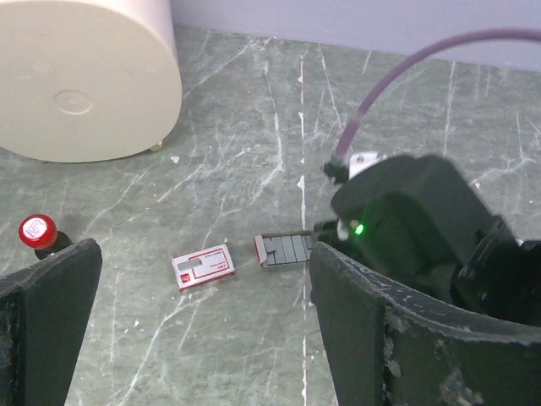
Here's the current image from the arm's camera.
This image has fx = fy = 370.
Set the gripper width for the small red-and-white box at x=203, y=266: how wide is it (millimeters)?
about 38 millimeters
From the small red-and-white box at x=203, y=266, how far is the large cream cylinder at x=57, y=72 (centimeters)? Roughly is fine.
about 25 centimeters
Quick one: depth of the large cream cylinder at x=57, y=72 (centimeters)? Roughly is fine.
about 34 centimeters
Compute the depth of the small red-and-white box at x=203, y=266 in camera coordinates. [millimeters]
about 429 millimeters
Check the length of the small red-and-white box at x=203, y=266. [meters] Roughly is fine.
about 0.07 meters
